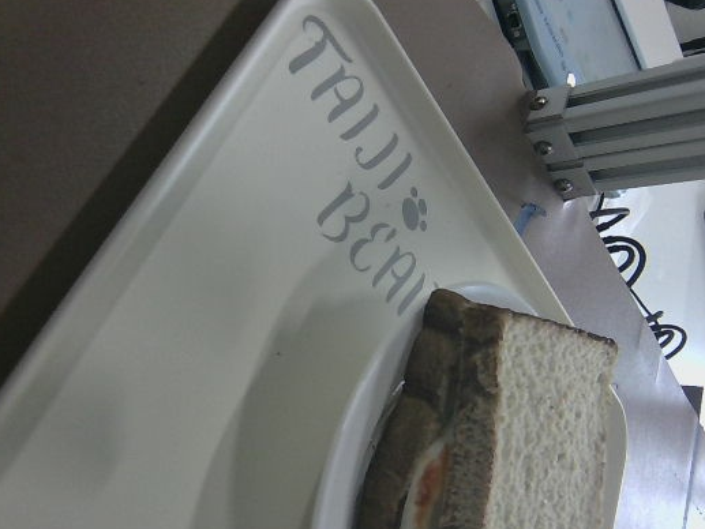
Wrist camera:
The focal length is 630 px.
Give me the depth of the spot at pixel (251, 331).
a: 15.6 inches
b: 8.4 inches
b
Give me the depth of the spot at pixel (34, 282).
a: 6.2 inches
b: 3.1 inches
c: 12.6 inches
a
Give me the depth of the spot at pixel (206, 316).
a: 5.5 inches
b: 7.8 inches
b
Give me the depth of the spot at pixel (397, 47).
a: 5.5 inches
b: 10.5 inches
b
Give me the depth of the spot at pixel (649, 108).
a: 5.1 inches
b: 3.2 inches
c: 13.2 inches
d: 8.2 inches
c
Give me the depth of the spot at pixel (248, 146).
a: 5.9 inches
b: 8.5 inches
b
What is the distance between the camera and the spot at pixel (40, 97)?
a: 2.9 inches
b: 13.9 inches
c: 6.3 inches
c
